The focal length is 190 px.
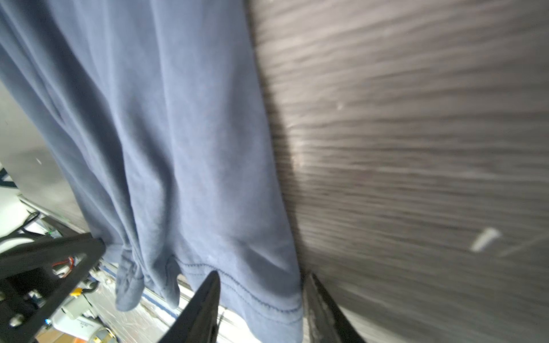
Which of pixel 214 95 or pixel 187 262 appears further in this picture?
pixel 187 262

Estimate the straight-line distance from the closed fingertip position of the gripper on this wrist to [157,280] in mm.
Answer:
100

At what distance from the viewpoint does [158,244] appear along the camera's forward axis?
128 millimetres

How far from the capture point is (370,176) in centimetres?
6.0

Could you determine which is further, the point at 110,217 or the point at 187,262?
the point at 110,217

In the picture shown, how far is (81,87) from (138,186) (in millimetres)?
56

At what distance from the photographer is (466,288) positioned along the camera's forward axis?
6.0 centimetres

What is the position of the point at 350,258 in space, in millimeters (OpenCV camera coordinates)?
(34, 33, 77)

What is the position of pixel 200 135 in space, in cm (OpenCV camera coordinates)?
(-2.4, -1.2, 7.0)

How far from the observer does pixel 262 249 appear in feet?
0.285

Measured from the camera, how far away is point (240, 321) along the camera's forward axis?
0.495 feet

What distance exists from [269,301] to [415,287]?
2.41 inches

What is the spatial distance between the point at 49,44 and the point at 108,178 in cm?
7.0

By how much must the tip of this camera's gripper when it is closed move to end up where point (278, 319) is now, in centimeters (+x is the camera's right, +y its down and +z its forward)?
(0.8, 1.9, 0.3)

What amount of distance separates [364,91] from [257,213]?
55 millimetres

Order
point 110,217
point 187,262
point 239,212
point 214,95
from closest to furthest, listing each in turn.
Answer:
point 214,95, point 239,212, point 187,262, point 110,217

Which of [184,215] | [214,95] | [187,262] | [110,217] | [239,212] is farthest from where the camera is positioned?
[110,217]

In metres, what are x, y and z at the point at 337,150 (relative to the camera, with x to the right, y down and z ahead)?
(0.023, -0.007, 0.062)

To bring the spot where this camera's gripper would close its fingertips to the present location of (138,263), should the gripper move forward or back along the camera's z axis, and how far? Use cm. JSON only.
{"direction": "forward", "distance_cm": 7.1}

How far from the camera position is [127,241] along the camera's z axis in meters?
0.170

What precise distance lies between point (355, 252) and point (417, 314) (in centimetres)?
3.1

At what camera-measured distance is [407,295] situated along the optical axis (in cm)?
7.1

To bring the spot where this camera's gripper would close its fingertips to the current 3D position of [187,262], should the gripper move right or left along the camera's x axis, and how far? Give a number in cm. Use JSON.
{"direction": "left", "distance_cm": 5.3}

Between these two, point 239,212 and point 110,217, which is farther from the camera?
point 110,217

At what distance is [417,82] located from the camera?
0.046 m

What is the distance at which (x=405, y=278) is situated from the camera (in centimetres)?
6.9

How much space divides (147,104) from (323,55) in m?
0.070
